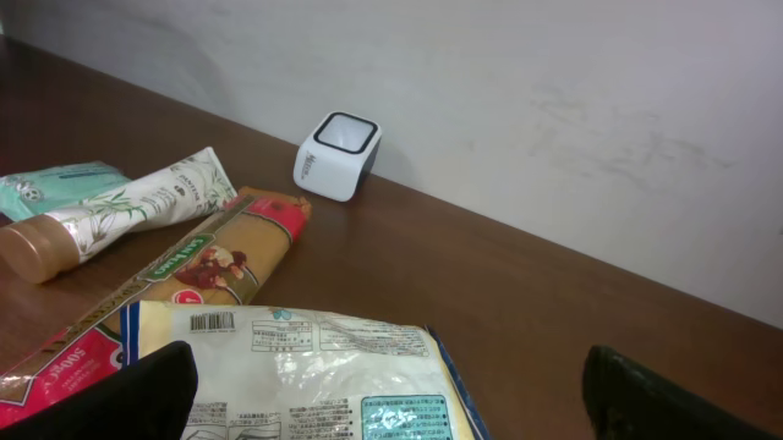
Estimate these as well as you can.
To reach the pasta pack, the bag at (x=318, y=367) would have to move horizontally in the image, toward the left.
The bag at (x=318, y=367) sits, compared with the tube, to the right in the photo.
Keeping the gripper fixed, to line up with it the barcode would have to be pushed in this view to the right.
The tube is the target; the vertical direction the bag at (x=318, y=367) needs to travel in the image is up.
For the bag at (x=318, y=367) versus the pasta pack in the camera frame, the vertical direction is down.
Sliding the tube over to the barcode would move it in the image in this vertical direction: down.
